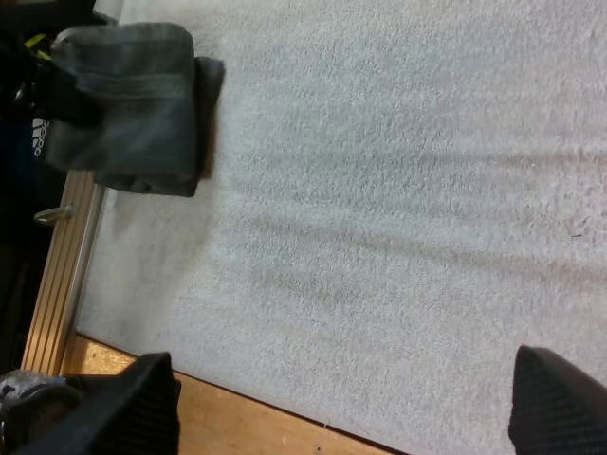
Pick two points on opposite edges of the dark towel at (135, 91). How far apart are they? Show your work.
Real size ≈ 17.1 cm
Edge pixels: (128, 190), (141, 24)
Apparent size = √((141 - 128)² + (190 - 24)²) = 167 px
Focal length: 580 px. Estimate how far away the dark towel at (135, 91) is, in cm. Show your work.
Depth = focal length × real size / apparent size = 580 × 17.1 / 167 = 59.4 cm
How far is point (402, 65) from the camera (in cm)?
45.6
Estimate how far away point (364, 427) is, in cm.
42.0
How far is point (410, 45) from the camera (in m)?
0.455
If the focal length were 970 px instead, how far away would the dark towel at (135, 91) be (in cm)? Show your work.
Depth = focal length × real size / apparent size = 970 × 17.1 / 167 = 99.3 cm
